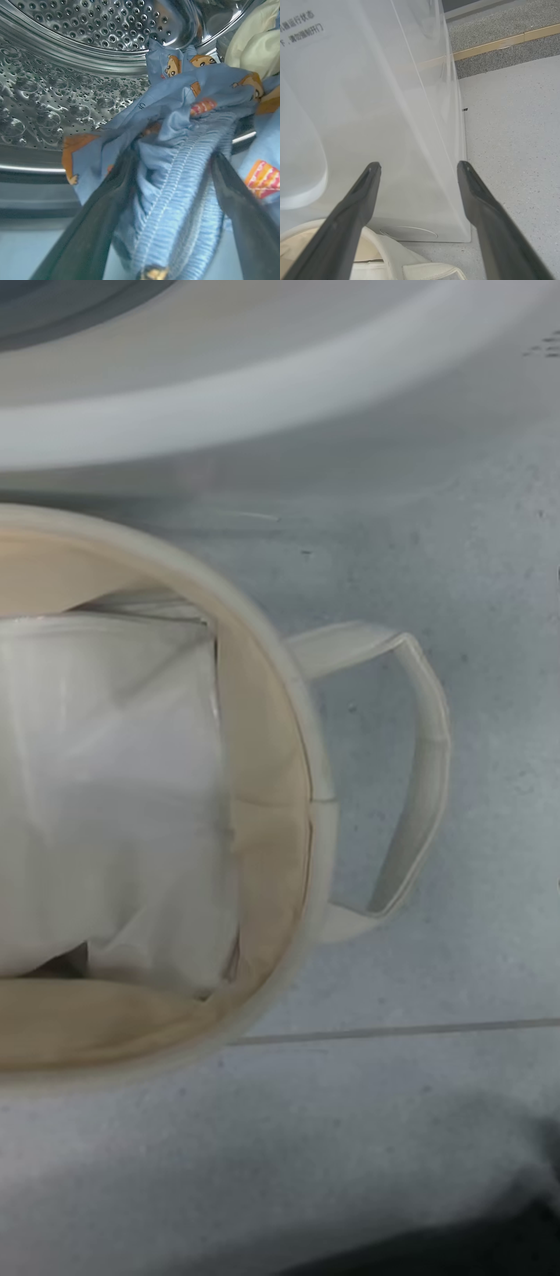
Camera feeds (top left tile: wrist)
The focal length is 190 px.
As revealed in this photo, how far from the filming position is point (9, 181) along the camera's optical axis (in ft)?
0.471

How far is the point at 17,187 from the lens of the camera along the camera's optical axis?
0.466 feet

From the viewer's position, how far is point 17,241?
0.395 feet

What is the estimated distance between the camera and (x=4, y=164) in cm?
14.9

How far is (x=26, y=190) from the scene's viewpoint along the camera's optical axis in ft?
0.464

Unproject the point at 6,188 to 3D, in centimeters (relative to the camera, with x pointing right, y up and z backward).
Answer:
(-8.7, -3.2, -14.0)

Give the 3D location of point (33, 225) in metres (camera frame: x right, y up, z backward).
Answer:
(-0.065, -0.053, -0.127)

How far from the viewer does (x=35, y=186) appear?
144mm

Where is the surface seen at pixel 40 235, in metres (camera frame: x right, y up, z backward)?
(-0.059, -0.058, -0.124)

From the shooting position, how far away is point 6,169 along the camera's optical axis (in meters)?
0.148

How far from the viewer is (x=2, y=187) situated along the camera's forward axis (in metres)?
0.141

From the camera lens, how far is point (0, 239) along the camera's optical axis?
0.120 metres
